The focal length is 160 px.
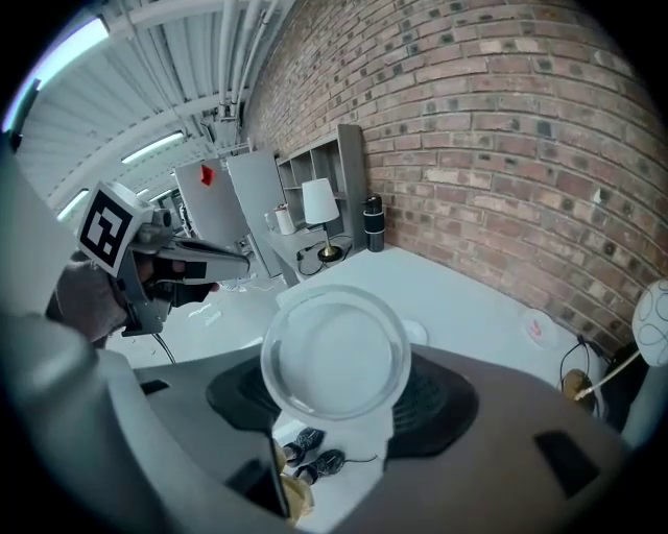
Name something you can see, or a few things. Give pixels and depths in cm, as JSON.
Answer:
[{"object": "dish", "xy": [416, 333], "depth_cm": 36.9}, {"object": "cup", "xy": [336, 354], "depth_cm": 6.6}]

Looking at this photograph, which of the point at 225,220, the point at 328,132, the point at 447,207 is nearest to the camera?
the point at 447,207

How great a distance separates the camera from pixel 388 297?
1.628ft

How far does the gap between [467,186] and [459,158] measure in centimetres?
9.0

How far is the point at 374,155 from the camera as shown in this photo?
23.78 inches

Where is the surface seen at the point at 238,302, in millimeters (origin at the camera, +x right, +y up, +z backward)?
(-1134, -410, -1599)

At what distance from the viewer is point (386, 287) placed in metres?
0.537

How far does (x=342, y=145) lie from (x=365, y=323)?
2.390 ft

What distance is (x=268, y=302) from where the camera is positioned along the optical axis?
1.552 m

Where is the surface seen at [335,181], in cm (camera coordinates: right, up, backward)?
(-1.7, 50.6, -87.4)

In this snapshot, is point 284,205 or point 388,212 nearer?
point 388,212

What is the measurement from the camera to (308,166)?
100.1 centimetres

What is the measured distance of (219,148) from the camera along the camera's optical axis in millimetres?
3004

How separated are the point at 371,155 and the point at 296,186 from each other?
60.6cm

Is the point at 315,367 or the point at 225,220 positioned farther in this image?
the point at 225,220

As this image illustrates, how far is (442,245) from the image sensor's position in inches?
21.54

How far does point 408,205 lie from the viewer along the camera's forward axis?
1.959ft

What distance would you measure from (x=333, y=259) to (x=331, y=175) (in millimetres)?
501
